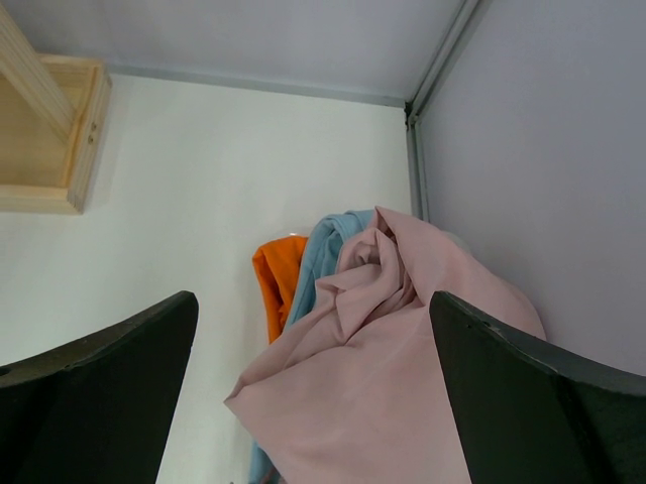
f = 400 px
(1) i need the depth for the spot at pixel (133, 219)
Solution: Depth: 0.56 m.
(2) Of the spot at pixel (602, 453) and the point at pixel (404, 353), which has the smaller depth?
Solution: Looks like the spot at pixel (602, 453).
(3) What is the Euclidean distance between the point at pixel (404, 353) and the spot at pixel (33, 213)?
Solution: About 0.54 m, straight-line.
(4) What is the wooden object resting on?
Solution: The wooden object is resting on a white surface.
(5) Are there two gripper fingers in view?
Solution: Yes, two dark gripper fingers are visible.
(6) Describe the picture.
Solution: Two dark gripper fingers reach over a white surface with crumpled pink, blue and orange fabric beside a grey partition, and part of a light wooden object sits at the upper left.
